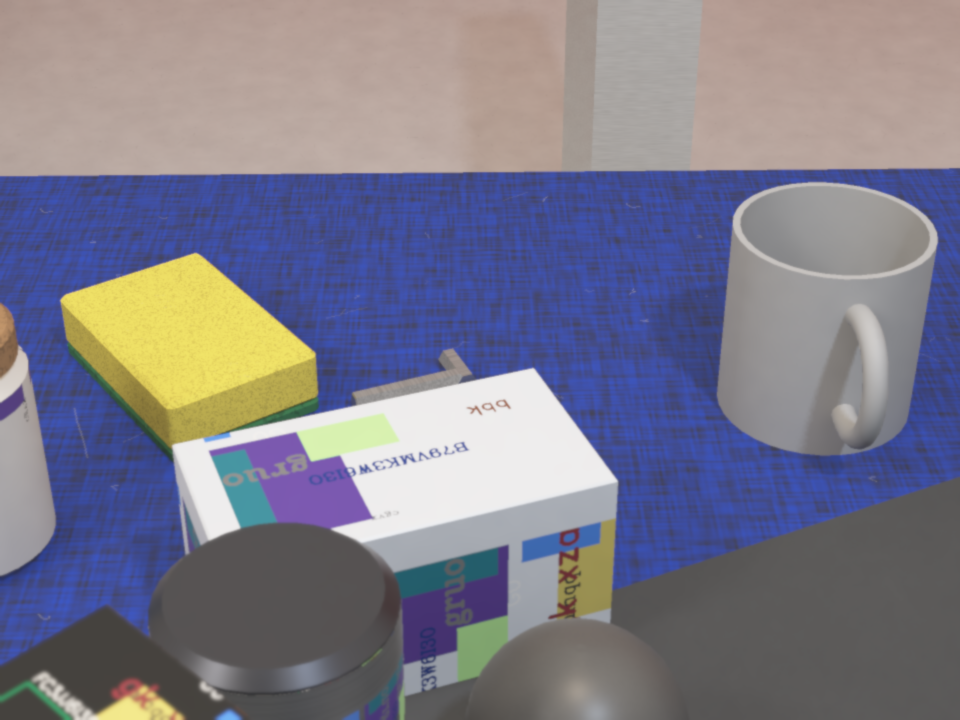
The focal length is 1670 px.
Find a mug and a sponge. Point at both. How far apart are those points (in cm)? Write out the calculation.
Mug: at (824, 318), depth ≈ 66.2 cm
Sponge: at (189, 353), depth ≈ 70.7 cm
Gap across the image ≈ 25.9 cm
Depth gap = 70.7 - 66.2 = 4.5 cm
Distance = √(gap across the image² + depth gap²) = √(25.9² + 4.5²) = 26.3 cm
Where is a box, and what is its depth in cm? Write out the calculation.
Pixel: (435, 506)
Edge pixels: (377, 401), (437, 686)
Size in the image = √((437 - 377)² + (686 - 401)²) = 291 px
Physical size ≈ 10.2 cm
Depth = focal length · physical size / size in the image = 1670 · 10.2 / 291 = 58.5 cm
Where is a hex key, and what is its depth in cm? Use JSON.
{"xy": [419, 383], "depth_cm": 72.8}
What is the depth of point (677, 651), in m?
0.594
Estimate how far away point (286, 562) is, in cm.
44.7
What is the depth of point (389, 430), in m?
0.582
